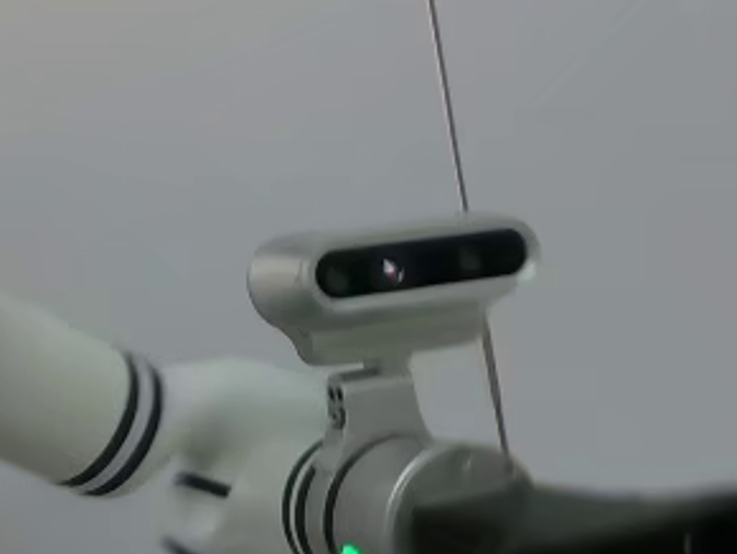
[request] Now determine: the surface at (321,336) or the surface at (133,534), which is farther from the camera?
[reply] I think the surface at (133,534).
[request] If I'm looking through this camera, how far away is the surface at (423,64), in centimetres?
[reply] It's 86.4 cm away.
[request] For this image, is the surface at (720,418) less than 41 cm away from the camera?
[reply] No
[request] From the camera, how far is the surface at (158,224), in centimetres?
[reply] It's 86.0 cm away.
[request] Estimate the distance from the camera to the surface at (80,92). Give it in centimetres.
[reply] 85.3 cm from the camera.
[request] distance from camera to the surface at (593,428), in centimetres?
[reply] The depth is 88.3 cm.
[request] distance the surface at (593,428) and the surface at (720,418)
Give it in centimetres.
[reply] That's roughly 7.4 cm.
